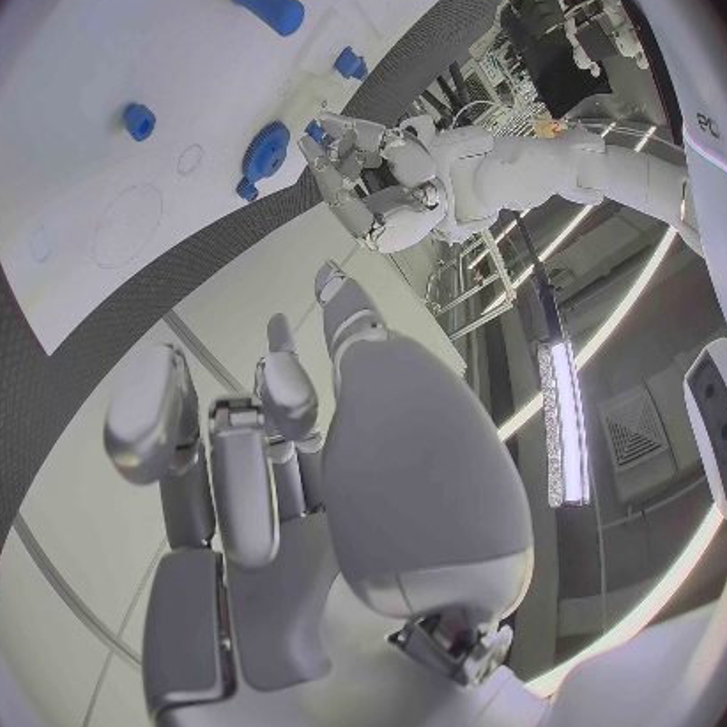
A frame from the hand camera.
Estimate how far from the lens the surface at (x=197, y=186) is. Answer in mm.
162

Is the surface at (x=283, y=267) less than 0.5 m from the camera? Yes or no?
no

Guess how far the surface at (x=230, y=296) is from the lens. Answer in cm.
89.5

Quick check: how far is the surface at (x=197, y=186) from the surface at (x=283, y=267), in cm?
92.0

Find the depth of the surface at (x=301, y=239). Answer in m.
1.094

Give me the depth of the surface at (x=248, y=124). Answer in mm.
156

